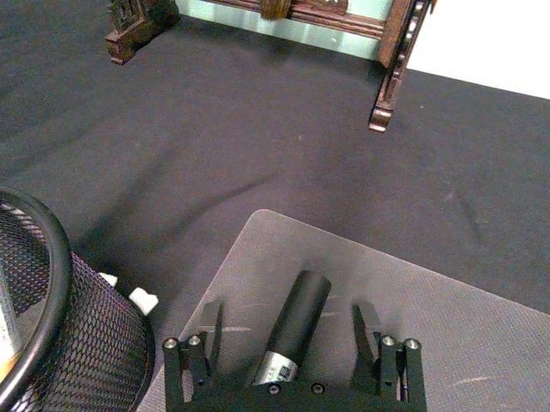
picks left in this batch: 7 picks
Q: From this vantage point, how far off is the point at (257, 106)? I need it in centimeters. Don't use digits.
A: Twenty-nine centimetres.
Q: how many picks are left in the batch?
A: There are 7 picks left in the batch.
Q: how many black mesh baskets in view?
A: There is one black mesh basket.
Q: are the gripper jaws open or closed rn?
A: Open
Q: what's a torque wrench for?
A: It tightens a fastener to a set torque.
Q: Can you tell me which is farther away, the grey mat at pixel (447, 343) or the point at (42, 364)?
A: The grey mat at pixel (447, 343).
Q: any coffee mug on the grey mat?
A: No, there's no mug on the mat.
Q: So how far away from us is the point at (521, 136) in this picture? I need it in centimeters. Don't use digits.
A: Twenty-seven centimetres.
